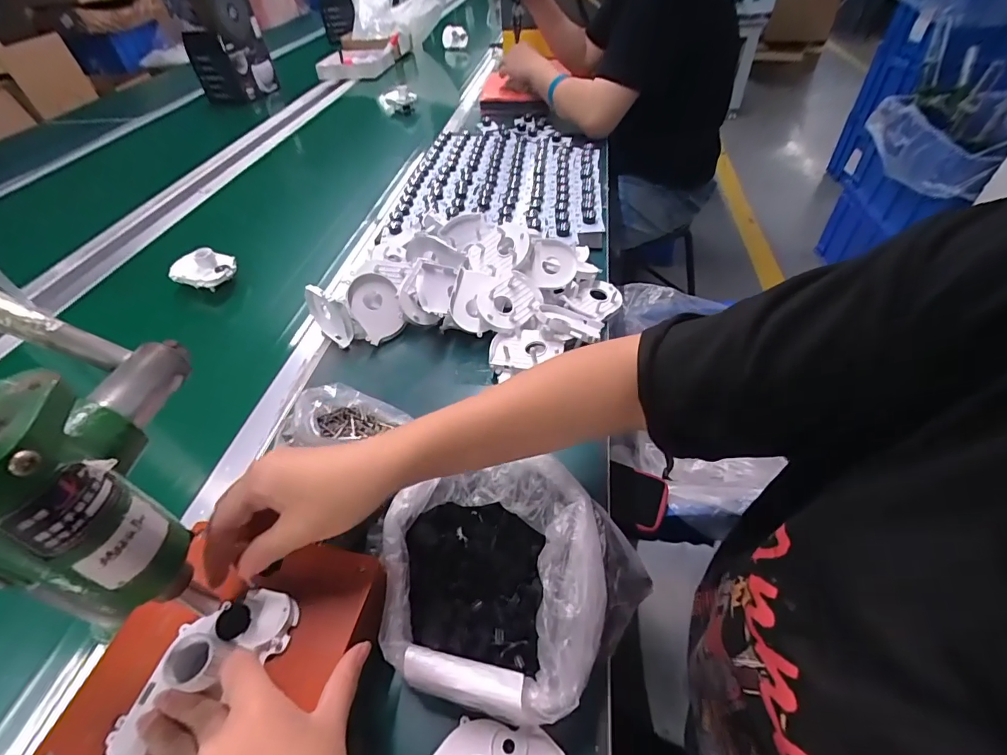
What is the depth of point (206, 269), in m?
0.64
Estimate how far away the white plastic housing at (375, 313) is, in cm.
56.6
